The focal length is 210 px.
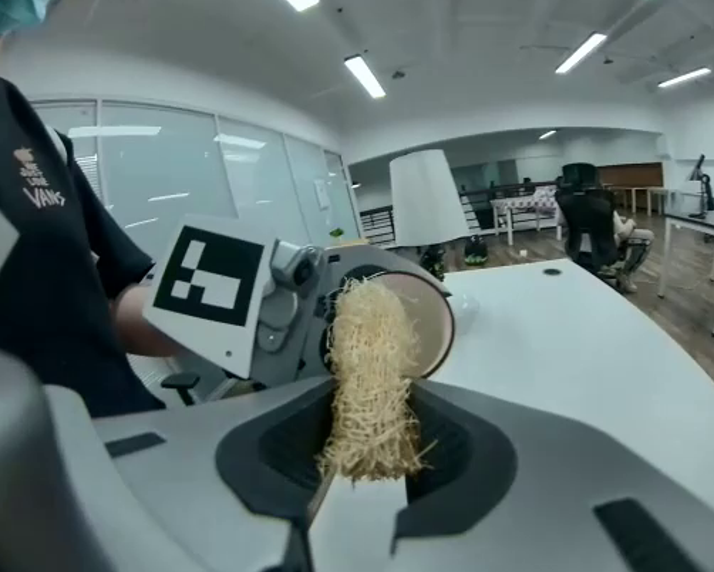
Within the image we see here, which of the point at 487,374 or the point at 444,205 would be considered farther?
the point at 444,205

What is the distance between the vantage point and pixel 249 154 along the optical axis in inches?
81.31

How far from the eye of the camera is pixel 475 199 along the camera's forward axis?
14.425 feet

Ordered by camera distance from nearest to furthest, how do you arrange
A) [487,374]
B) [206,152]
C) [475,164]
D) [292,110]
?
[487,374] → [206,152] → [292,110] → [475,164]

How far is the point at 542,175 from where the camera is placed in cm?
375.0

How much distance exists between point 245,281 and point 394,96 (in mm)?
5279

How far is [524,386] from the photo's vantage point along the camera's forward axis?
0.879ft

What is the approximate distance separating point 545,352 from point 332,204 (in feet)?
12.970

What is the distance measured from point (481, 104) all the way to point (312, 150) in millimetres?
3545

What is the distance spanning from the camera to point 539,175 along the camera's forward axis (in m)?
3.781

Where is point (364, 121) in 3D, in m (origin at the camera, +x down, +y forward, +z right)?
(-3.609, 3.998, 0.122)

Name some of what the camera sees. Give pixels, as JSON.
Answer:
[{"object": "cup", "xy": [420, 319]}]

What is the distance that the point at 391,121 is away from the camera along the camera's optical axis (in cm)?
385.5

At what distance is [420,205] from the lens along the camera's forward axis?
369 mm

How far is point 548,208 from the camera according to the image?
8.535 ft

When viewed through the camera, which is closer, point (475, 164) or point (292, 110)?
point (292, 110)

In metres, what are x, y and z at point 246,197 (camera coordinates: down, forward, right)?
(-0.921, 2.044, -1.173)

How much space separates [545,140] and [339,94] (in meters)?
4.835
